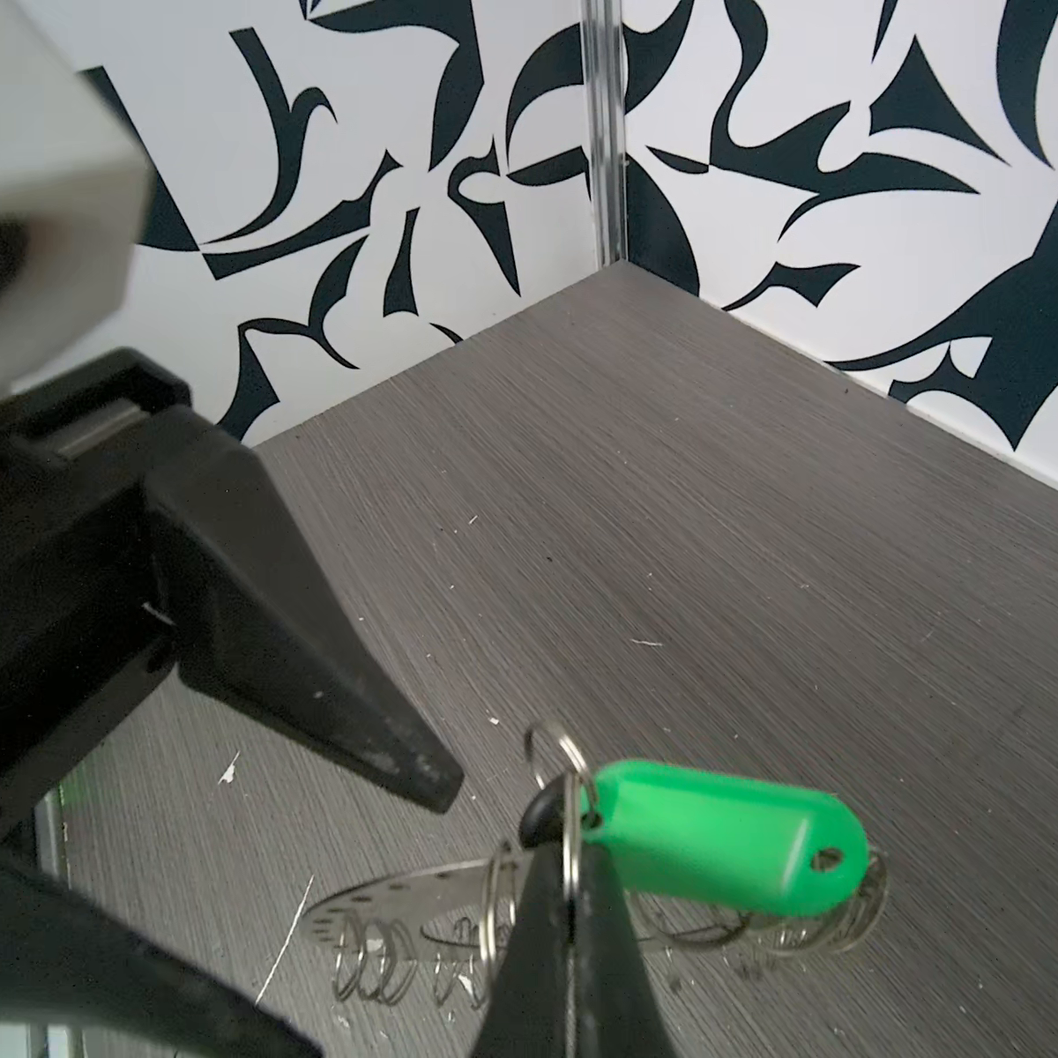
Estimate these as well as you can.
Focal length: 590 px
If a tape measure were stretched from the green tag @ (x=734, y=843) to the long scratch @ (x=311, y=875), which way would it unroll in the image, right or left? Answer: left
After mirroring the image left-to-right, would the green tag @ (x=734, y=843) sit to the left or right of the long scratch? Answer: left
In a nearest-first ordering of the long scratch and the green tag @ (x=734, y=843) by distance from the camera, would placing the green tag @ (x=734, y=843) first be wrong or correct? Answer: correct
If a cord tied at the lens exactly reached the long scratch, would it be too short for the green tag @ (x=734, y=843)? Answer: no
